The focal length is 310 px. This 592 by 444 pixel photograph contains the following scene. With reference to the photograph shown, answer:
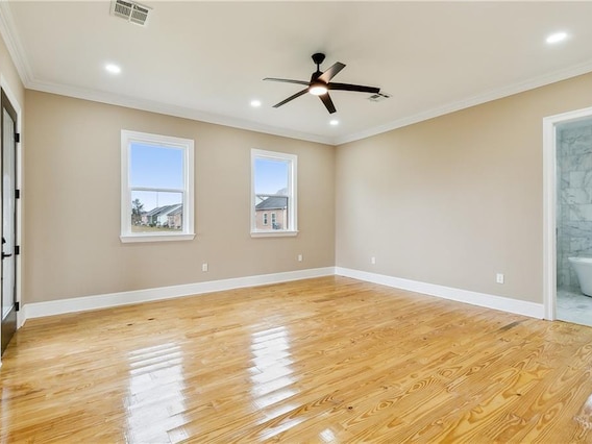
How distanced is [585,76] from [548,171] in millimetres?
1067

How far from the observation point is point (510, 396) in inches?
86.4

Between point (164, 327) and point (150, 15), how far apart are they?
121 inches

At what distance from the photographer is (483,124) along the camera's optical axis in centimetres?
442

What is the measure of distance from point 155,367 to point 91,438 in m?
0.85

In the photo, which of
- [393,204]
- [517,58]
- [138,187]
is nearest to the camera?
[517,58]

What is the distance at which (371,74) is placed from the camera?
3731mm

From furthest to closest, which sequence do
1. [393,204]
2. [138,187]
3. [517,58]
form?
[393,204]
[138,187]
[517,58]

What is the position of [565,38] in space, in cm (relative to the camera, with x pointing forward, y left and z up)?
(304, -254, 174)

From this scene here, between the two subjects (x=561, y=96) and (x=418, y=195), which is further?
(x=418, y=195)

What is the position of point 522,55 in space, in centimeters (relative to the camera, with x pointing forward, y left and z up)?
(333, -236, 174)

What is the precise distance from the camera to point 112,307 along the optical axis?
416 centimetres

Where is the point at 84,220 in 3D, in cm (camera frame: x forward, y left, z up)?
(407, 285, 2)

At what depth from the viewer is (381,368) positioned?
2568mm

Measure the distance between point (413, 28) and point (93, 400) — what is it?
389 cm

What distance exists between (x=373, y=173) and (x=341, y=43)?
3220 millimetres

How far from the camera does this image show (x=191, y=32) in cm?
283

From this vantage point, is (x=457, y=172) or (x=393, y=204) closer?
(x=457, y=172)

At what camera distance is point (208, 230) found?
5100 mm

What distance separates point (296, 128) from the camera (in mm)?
5892

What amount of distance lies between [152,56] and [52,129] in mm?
1803

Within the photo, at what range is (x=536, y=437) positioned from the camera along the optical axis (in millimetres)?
1792

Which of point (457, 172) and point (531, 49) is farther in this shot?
point (457, 172)
